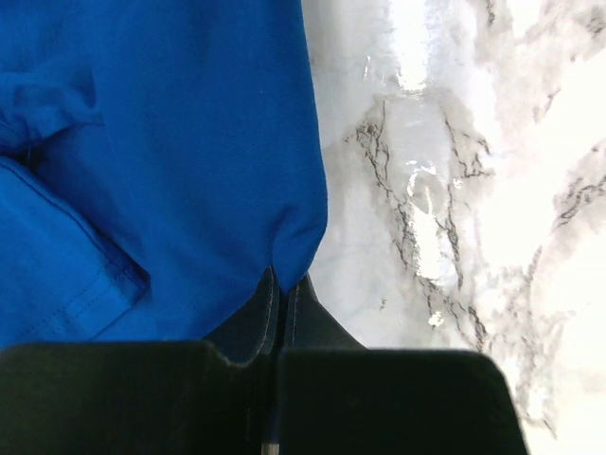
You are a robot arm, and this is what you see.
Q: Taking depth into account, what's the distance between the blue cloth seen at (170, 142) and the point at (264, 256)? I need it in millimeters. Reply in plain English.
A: Going straight from the blue cloth seen at (170, 142) to the point at (264, 256) covers 58 mm.
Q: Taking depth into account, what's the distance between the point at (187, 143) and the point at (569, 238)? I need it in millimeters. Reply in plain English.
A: Going straight from the point at (187, 143) to the point at (569, 238) covers 170 mm.
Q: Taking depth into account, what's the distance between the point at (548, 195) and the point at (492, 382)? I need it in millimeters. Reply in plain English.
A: Going straight from the point at (548, 195) to the point at (492, 382) covers 161 mm.
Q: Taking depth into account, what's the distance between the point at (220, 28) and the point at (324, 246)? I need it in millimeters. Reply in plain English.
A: Going straight from the point at (220, 28) to the point at (324, 246) covers 97 mm.
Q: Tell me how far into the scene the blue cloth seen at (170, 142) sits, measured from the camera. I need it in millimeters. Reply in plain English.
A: The z-distance from the camera to the blue cloth seen at (170, 142) is 145 mm.
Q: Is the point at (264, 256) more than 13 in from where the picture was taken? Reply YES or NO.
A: NO
